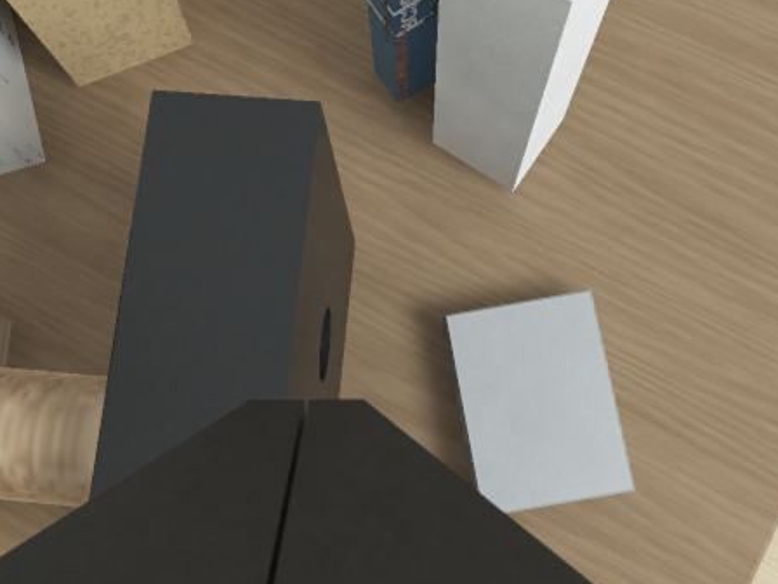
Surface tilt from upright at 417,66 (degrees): 0
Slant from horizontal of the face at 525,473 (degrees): 0
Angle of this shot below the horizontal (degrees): 76
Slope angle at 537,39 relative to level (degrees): 90
